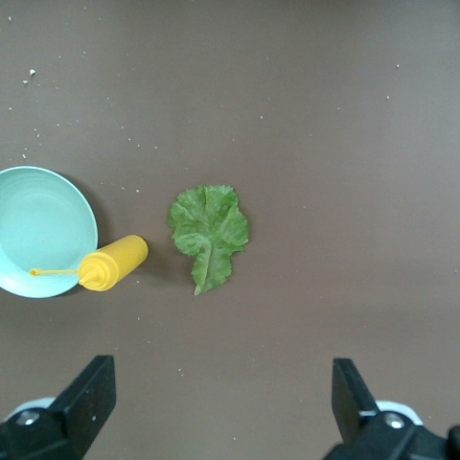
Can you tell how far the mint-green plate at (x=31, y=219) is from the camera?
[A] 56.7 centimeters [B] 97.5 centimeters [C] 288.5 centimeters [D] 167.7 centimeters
A
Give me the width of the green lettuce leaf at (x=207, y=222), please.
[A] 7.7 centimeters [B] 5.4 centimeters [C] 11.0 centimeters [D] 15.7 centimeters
C
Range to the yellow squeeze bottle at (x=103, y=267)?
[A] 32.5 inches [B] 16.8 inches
B
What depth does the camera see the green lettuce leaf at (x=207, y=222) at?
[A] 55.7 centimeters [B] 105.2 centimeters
A
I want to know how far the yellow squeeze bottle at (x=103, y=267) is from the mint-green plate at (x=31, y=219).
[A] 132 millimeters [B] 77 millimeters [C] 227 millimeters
C
